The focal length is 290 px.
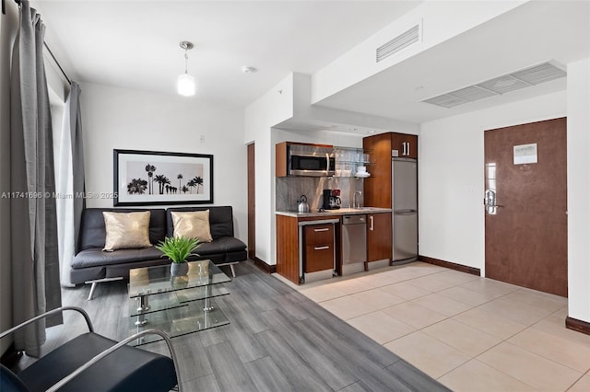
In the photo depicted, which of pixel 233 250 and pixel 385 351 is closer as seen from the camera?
pixel 385 351

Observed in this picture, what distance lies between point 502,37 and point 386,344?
2565 mm

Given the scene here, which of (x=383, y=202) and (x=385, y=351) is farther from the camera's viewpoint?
(x=383, y=202)

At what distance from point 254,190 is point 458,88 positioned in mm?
3264

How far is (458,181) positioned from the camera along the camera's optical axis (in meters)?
4.44

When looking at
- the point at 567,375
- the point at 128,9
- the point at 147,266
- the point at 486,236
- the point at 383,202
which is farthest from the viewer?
the point at 383,202

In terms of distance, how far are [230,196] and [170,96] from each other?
74.7 inches

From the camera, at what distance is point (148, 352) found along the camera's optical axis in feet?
4.88

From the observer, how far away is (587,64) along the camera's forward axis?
2.49m

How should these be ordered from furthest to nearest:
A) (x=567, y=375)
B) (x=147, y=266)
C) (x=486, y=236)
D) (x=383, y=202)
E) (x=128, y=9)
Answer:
(x=383, y=202) → (x=486, y=236) → (x=147, y=266) → (x=128, y=9) → (x=567, y=375)

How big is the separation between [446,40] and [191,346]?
3.14 metres

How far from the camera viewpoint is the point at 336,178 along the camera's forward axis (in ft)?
16.5

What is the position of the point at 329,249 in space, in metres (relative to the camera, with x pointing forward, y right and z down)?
(4.06, 0.49, 0.77)

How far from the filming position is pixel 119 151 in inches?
167

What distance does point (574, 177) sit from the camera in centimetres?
256

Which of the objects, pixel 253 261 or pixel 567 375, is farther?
pixel 253 261

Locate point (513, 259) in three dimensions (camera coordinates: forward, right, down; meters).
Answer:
(3.79, 2.90, 0.85)

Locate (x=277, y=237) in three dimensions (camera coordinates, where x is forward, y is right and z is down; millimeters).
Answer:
(4328, -273, 637)

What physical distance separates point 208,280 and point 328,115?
2.70m

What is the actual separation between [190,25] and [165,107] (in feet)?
7.22

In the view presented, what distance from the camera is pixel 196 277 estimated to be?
2.78 m

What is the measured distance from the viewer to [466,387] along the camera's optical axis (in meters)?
1.82

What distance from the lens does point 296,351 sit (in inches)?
87.5
